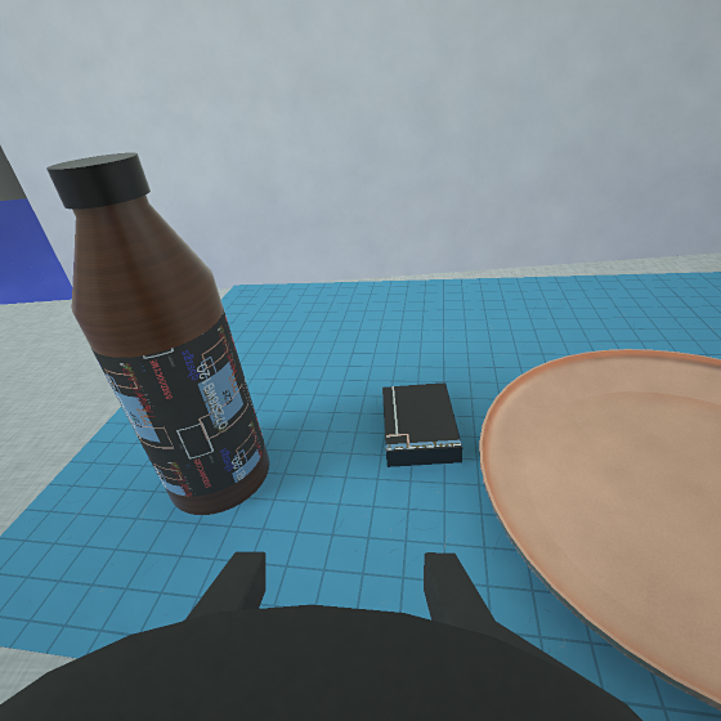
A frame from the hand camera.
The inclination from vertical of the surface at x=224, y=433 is 0°.
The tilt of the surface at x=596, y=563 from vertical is 90°.
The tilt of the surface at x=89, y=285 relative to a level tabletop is 65°.
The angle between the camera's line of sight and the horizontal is 34°.
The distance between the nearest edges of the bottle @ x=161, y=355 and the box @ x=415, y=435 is 6.7 centimetres.
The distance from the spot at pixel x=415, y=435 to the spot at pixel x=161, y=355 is 13.4 centimetres.
